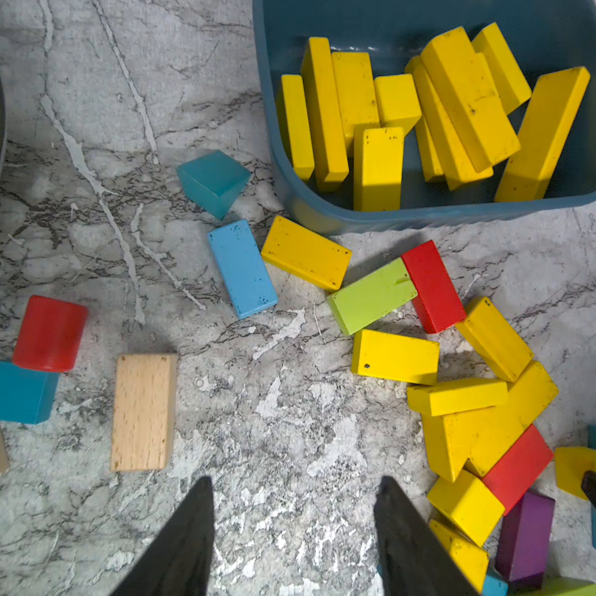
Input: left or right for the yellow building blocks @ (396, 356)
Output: right
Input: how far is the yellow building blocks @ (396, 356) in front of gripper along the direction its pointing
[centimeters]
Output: 12.6 cm
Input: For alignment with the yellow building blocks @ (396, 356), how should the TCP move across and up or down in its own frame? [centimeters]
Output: right: 7.3 cm, down: 4.6 cm
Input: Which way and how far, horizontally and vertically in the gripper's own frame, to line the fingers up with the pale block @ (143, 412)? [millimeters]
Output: left: 81 mm, down: 45 mm
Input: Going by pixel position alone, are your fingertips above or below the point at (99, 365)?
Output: below
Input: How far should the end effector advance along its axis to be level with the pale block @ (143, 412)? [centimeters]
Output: 7.6 cm
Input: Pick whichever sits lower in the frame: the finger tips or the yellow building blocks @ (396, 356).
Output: the finger tips
